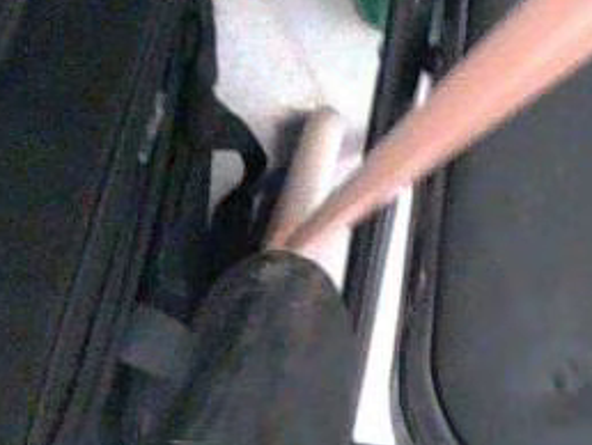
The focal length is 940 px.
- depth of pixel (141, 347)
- roughly 54.0 centimetres
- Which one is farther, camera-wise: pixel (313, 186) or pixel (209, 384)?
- pixel (313, 186)
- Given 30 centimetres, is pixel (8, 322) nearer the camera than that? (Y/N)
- N
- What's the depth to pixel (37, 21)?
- roughly 58.8 centimetres
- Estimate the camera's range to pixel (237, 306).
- roughly 8.8 centimetres
